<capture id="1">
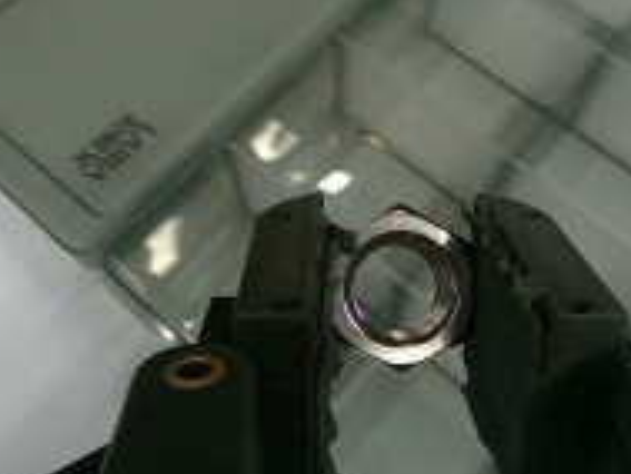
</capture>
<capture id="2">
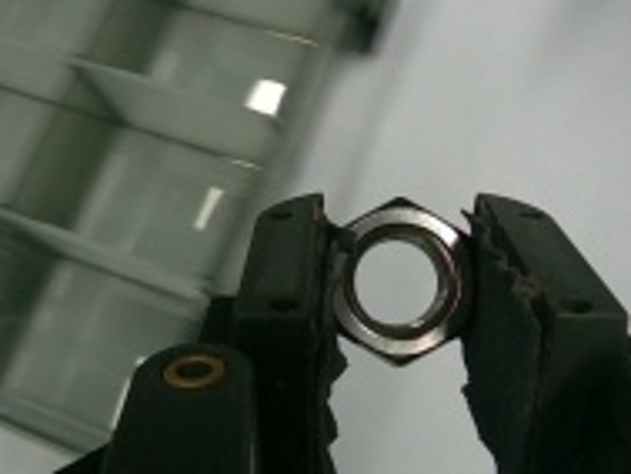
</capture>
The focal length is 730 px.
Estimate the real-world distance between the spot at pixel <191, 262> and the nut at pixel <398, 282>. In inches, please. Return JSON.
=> {"estimate_in": 2.5}
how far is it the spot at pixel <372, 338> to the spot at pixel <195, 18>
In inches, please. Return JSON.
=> {"estimate_in": 7.5}
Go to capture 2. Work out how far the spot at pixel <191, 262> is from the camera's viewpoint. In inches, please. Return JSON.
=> {"estimate_in": 9.0}
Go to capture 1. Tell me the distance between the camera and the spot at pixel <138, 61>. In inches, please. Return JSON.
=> {"estimate_in": 10.1}
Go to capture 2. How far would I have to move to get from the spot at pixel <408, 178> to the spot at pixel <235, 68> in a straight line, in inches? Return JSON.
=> {"estimate_in": 2.8}
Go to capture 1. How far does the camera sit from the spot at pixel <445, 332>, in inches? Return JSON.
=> {"estimate_in": 3.5}
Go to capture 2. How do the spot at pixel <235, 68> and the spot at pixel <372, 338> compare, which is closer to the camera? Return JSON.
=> {"estimate": "spot at pixel <372, 338>"}
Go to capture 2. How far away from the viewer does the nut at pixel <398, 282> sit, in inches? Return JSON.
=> {"estimate_in": 8.6}
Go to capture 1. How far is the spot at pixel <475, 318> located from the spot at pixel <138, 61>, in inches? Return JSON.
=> {"estimate_in": 7.9}
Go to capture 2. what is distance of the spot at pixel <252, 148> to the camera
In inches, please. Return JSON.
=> {"estimate_in": 8.8}
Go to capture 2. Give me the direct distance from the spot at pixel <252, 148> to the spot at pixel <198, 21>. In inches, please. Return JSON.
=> {"estimate_in": 2.4}
